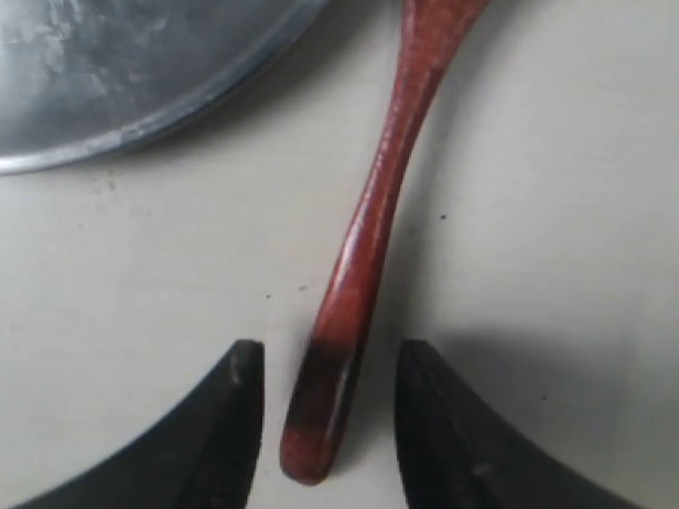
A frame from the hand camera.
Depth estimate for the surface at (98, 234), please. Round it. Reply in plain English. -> The surface at (98, 234) lies at roughly 5 inches from the camera.
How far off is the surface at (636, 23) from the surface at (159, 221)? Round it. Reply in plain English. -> The distance from the surface at (159, 221) to the surface at (636, 23) is 5 inches.
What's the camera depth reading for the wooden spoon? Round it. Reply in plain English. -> The range from the camera to the wooden spoon is 5 inches.
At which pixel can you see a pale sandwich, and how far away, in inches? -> No pale sandwich in view, so I can't say.
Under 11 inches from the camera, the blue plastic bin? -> I don't see the blue plastic bin anywhere in the frame.
